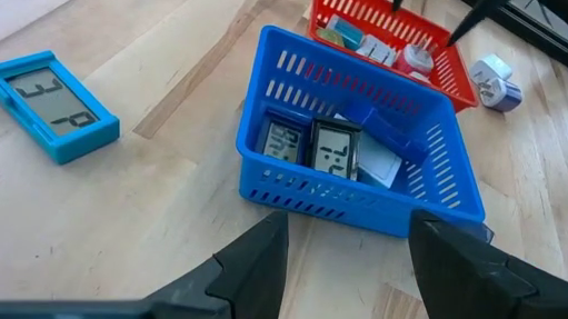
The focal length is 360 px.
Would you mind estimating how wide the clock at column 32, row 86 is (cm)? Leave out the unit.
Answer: 3.9
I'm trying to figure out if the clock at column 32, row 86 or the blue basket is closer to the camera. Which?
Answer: clock
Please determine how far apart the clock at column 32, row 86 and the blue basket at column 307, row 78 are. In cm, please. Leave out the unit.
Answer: 16.5
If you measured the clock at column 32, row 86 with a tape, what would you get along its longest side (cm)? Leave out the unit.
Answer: 6.4
